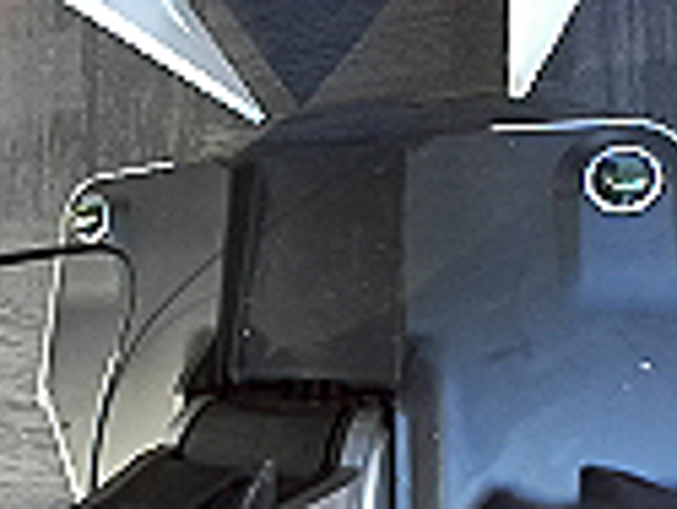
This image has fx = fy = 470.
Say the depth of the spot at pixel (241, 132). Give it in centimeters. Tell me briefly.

81.4 centimetres, roughly.

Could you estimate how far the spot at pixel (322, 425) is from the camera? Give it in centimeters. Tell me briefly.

Somewhere near 36.3 centimetres.

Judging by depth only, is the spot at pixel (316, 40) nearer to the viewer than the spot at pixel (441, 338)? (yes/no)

No

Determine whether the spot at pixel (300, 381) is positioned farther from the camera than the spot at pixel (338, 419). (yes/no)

Yes

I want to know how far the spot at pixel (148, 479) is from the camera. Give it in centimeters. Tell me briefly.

Maybe 32.8 centimetres.

